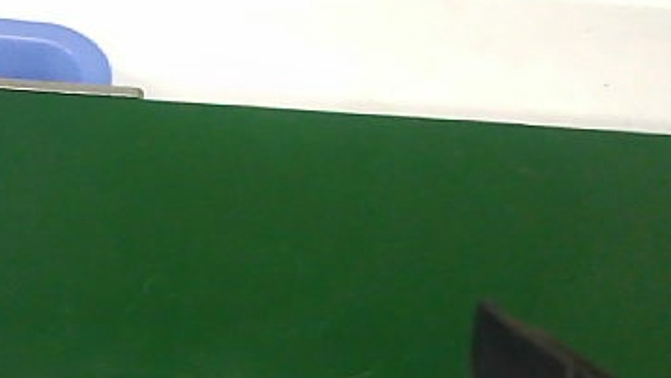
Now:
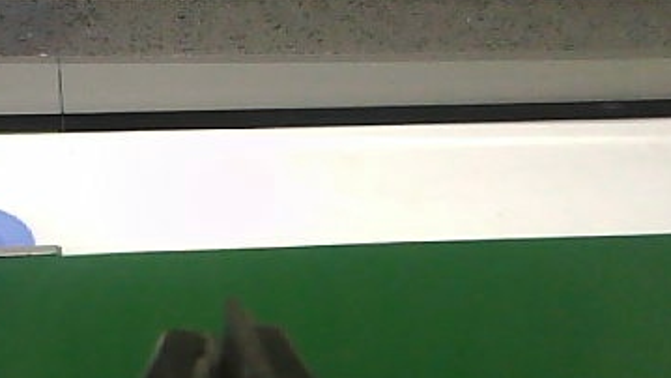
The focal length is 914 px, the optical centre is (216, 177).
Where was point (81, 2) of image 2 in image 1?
out of view
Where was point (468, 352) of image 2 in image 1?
[565, 256]
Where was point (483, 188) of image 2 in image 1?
[593, 53]
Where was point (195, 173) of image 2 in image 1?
[282, 4]
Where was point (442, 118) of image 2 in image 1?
out of view
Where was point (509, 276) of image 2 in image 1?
[621, 174]
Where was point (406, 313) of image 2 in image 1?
[504, 205]
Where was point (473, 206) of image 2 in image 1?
[580, 73]
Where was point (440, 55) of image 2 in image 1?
out of view
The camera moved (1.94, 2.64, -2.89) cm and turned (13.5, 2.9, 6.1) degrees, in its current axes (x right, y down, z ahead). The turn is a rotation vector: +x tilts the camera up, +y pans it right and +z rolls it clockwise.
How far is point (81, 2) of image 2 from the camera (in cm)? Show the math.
Match in image 1: out of view, so can't triangulate
Depth: about 52.0 cm
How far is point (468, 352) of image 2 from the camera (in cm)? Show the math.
Match in image 1: (565, 256)
Lens distortion: small
With the camera's turn undone = (565, 256) rotated by (-13.5, -2.9, -6.1) degrees = (545, 441)
Parallax in y = 441 - 352 = 89 px
Pixels from centre = 441 - 177 = 264 px
Depth = (focal length * move down - pixels from centre * move ahead) / parallax = (914 * 2.64 - 264 * (-2.89)) / 89 = (2412.96 - (-762.96)) / 89 = 3175.92 / 89 = 35.7 cm
